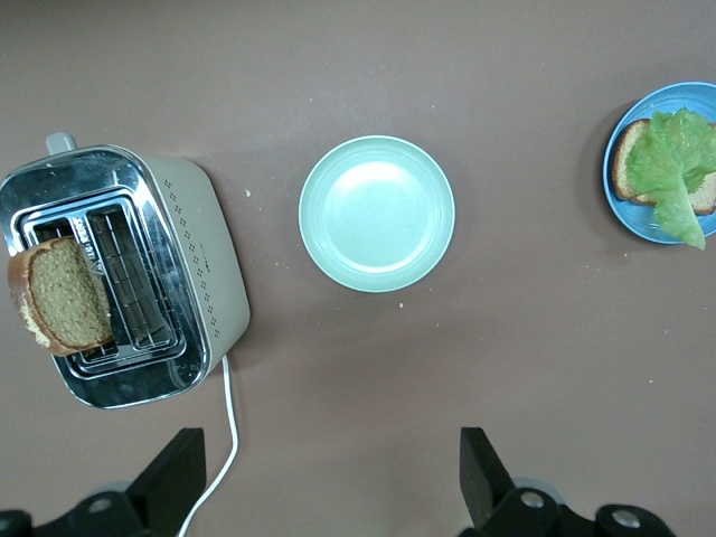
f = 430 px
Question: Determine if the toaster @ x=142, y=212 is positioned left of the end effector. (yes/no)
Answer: yes

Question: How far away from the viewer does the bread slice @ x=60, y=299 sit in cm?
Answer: approximately 38.4 centimetres

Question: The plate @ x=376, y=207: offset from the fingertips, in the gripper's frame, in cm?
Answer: 2.9 centimetres right, 11.2 centimetres up and 41.2 centimetres forward

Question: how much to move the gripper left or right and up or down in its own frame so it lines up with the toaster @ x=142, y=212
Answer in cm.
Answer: 19.0 centimetres left and 9.8 centimetres up

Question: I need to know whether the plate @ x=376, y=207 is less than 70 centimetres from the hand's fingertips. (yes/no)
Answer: yes

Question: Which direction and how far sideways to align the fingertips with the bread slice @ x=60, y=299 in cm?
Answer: 25.9 centimetres left

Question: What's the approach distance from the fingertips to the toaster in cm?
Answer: approximately 23.8 centimetres

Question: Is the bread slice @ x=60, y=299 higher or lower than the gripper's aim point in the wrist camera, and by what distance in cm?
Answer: 2.0 centimetres up

